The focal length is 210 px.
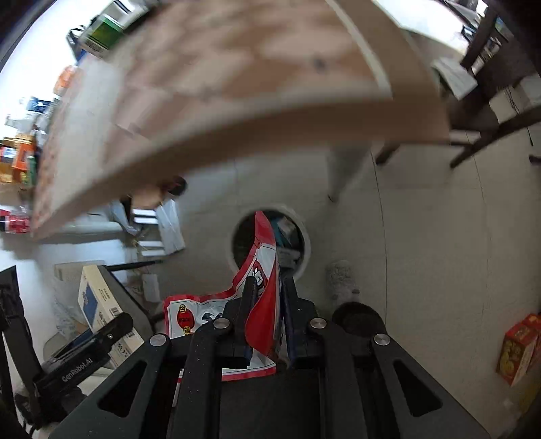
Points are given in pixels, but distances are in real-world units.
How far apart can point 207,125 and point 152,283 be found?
1.121 m

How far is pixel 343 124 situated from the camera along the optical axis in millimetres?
104

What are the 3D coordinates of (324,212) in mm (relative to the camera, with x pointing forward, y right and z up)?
(787, 218, 65)

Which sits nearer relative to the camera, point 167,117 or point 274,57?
point 274,57

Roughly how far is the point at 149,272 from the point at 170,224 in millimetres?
332

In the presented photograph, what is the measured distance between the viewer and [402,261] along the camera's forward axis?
0.692 metres

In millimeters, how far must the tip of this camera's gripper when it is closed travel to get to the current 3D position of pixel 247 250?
561

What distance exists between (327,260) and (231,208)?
45.8 centimetres

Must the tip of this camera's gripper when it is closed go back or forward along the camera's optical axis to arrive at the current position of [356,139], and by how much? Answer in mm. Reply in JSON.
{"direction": "back", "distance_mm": 22}

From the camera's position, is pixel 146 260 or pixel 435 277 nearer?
pixel 435 277

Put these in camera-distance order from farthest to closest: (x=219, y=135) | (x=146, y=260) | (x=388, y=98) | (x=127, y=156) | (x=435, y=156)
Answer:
(x=146, y=260), (x=435, y=156), (x=127, y=156), (x=219, y=135), (x=388, y=98)

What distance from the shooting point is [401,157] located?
69.3 cm

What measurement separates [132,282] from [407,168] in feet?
4.940

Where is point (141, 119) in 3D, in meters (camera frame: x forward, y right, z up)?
(0.145, -0.115, 0.100)

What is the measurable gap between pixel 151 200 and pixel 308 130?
1.062 m

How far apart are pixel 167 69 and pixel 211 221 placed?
814 mm

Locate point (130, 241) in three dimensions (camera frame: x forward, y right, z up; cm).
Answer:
(101.7, -79.7, -7.2)

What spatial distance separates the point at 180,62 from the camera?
136 mm

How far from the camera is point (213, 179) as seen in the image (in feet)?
3.055

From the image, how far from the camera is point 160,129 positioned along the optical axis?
136 millimetres

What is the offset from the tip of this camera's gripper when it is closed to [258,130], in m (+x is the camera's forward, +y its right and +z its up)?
(-0.011, -0.007, 0.097)

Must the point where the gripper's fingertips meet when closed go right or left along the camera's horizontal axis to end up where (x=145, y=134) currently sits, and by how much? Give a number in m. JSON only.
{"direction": "left", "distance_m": 0.105}

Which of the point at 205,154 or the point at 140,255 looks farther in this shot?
the point at 140,255

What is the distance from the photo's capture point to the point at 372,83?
9.2 centimetres

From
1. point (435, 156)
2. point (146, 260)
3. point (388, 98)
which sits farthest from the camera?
point (146, 260)

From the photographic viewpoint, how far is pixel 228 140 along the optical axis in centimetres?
12.5

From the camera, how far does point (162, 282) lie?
3.324ft
